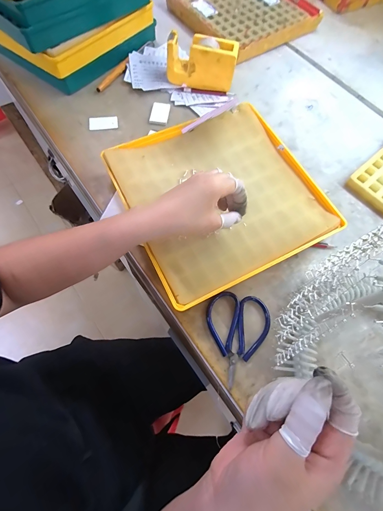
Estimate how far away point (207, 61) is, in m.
0.469
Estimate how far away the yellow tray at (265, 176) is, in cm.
38.3
